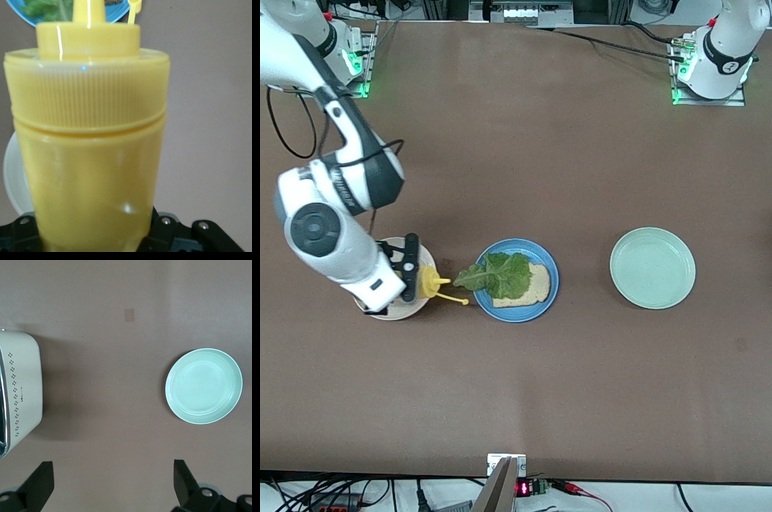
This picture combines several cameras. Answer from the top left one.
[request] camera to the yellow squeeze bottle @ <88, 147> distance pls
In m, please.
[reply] 0.069 meters or so.
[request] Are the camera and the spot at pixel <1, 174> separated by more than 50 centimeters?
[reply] no
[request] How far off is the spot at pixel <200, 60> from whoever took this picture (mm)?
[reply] It's about 279 millimeters away.
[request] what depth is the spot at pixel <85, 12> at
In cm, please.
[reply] Around 10.7 centimeters.
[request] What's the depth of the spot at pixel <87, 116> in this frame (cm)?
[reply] The spot at pixel <87, 116> sits about 6.6 centimeters away.
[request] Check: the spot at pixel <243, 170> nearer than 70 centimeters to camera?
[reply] yes
